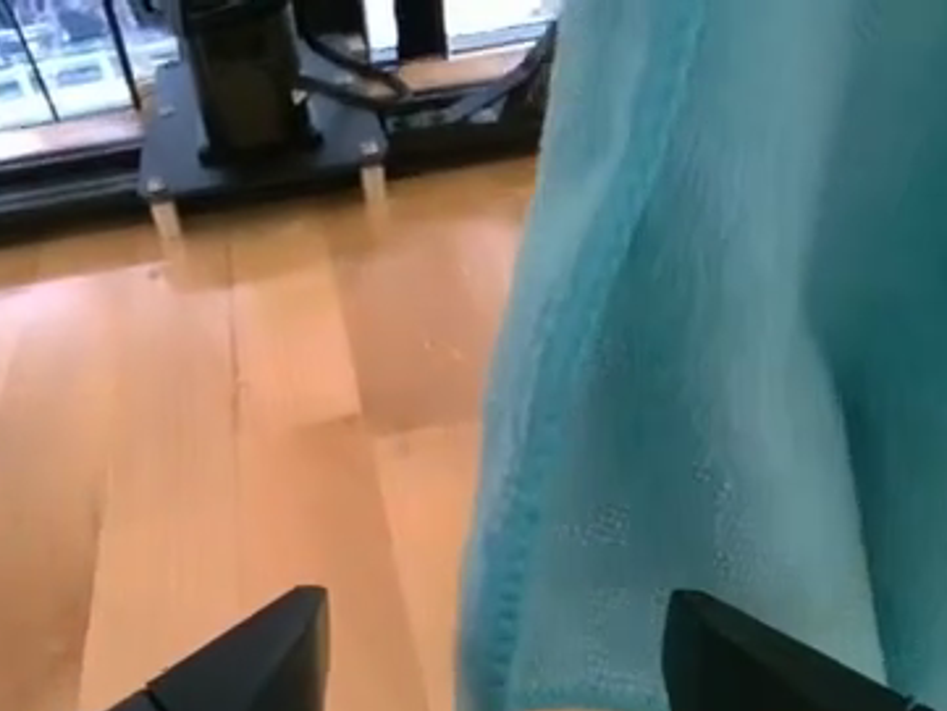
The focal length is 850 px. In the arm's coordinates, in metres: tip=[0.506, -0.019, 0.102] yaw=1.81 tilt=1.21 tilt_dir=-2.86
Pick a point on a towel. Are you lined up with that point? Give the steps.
Towel: at (872, 410)
Where the gripper would land if lowered vertically: (505, 628)
Error right in the picture ~ 0.057 m
Error up in the picture ~ 0.032 m
Picture right, in the arm's axes = (cos(yaw), sin(yaw)) = (cos(1.81), sin(1.81)) = (-0.237, 0.972)
Picture up, in the arm's axes = (-sin(yaw), cos(yaw)) = (-0.972, -0.237)
Move = error right * picture right + error up * picture up = 0.057 * (-0.237, 0.972) + 0.032 * (-0.972, -0.237) = (-0.045, 0.048) m
New position = tip + move = (0.506, -0.019) + (-0.045, 0.048) = (0.461, 0.029) m
Length of the move = sqrt((-0.045)**2 + 0.048**2) = 0.066 m
Lined up (within 0.02 m)? 0.066 >= 0.02, so no
